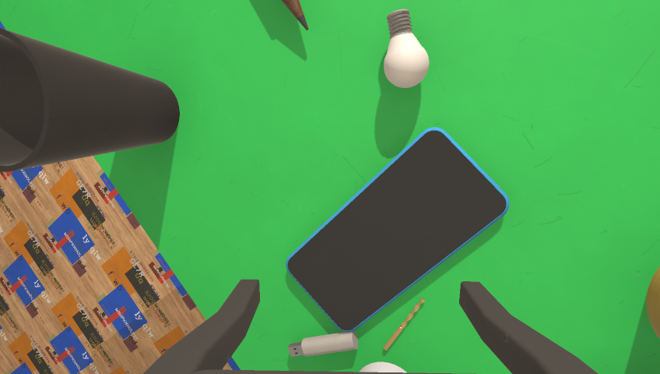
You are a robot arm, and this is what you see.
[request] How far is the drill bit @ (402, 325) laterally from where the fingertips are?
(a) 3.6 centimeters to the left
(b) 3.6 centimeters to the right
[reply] b
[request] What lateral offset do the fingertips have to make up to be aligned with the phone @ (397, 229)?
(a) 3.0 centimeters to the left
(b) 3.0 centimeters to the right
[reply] b
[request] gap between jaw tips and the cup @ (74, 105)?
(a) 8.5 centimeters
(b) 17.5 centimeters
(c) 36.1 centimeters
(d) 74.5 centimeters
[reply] b
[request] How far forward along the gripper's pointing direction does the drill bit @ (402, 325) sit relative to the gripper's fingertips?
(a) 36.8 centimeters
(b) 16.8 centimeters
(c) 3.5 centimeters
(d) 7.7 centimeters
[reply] d
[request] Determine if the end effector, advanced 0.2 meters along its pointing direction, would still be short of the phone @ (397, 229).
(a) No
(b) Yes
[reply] a
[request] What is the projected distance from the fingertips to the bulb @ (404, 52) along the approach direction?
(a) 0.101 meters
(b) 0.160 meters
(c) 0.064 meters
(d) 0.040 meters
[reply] c
